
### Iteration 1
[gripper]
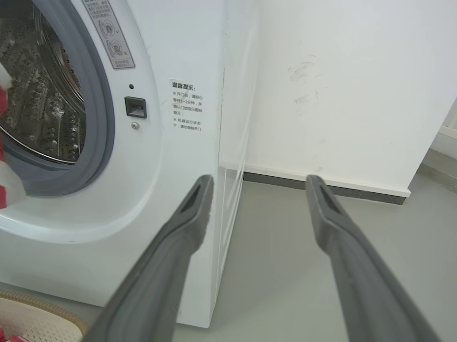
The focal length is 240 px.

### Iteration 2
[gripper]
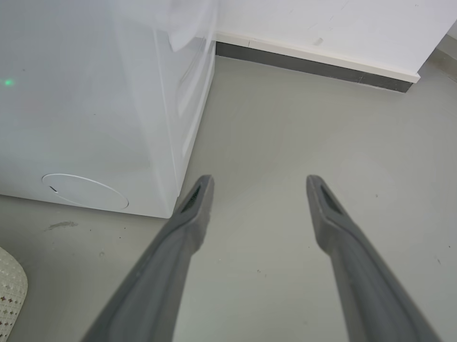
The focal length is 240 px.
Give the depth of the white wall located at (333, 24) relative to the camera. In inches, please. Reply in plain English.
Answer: It's 25.3 in away.
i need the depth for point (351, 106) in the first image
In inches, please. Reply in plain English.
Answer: It's 30.3 in away.
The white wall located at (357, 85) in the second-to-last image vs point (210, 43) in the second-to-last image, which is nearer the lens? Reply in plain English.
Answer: The nearer one is point (210, 43) in the second-to-last image.
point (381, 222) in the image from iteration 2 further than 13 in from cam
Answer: Yes.
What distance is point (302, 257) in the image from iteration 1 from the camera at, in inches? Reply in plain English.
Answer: About 26.9 in.
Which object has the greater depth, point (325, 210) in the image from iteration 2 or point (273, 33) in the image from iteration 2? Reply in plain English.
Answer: point (273, 33) in the image from iteration 2
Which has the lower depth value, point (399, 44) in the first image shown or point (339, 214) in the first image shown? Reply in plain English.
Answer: I'd say point (339, 214) in the first image shown.
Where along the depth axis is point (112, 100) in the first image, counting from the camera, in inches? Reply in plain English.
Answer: Roughly 11.1 in from the viewpoint.
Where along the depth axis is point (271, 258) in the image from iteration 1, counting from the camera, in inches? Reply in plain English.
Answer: 26.8 in from the camera.
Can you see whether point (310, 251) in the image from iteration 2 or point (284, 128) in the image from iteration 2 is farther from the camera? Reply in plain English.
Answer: point (284, 128) in the image from iteration 2
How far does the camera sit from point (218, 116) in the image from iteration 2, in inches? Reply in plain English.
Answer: 24.3 in, roughly.
